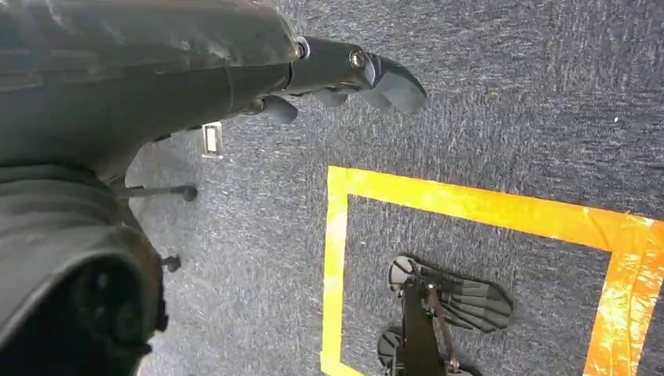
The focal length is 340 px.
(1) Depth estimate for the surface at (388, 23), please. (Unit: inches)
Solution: 23.8 in
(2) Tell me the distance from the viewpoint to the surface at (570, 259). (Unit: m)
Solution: 0.498 m
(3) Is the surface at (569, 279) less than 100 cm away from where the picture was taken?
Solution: yes
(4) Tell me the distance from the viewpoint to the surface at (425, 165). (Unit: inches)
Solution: 24.1 in
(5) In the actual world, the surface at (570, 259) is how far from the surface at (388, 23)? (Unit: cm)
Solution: 49.3 cm
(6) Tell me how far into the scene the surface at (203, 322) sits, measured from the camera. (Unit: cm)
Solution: 120.3 cm
